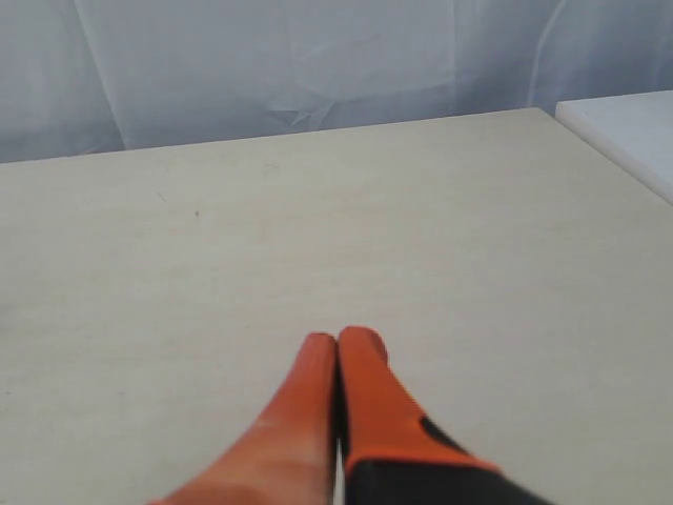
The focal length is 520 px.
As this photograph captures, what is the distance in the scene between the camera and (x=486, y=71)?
706 mm

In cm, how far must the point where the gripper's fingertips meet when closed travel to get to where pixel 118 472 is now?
22.9

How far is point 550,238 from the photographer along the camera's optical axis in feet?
1.443

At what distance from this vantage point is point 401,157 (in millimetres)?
586

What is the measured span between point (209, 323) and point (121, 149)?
1.491 feet

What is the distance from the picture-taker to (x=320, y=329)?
0.368 m

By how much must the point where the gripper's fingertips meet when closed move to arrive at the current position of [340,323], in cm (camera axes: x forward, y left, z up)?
(25.2, -0.2, -3.3)

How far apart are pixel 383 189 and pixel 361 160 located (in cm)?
7.1

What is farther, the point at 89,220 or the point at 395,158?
the point at 395,158

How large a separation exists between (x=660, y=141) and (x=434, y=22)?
29.8 centimetres

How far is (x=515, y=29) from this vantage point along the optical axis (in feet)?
2.232

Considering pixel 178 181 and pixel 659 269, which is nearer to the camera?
pixel 659 269

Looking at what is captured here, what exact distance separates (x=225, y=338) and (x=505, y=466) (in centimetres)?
19.6

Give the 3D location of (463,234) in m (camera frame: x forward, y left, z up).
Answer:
(0.453, -0.112, -0.003)

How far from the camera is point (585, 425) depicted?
0.294m

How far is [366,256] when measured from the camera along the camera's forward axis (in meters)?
0.437

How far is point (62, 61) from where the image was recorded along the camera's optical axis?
66.9 cm

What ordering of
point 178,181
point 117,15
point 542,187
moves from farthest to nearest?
point 117,15 > point 178,181 > point 542,187

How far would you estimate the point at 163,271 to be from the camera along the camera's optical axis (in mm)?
438

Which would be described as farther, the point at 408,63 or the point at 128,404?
the point at 408,63

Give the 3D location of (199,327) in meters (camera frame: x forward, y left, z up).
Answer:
(0.378, 0.099, -0.071)

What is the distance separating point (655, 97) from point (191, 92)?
58.8 centimetres

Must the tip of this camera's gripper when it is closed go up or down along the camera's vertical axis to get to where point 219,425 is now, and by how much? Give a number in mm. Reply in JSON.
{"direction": "down", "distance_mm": 82}

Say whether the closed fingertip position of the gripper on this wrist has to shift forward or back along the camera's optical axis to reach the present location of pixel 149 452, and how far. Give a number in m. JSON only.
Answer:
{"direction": "forward", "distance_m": 0.177}

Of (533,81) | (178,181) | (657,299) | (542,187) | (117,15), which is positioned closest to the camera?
(657,299)

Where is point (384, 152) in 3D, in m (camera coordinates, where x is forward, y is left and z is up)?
(0.599, -0.057, 0.091)

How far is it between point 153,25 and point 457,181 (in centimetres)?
42.3
